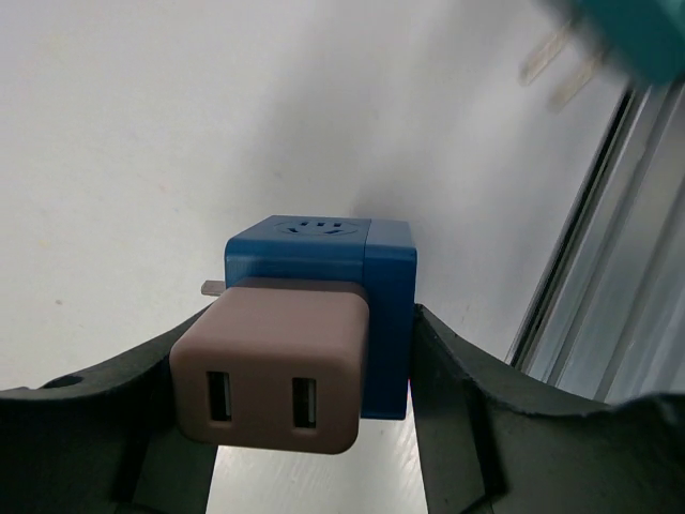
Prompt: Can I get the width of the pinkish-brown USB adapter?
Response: roughly 4.1cm

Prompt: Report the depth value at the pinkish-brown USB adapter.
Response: roughly 8.3cm

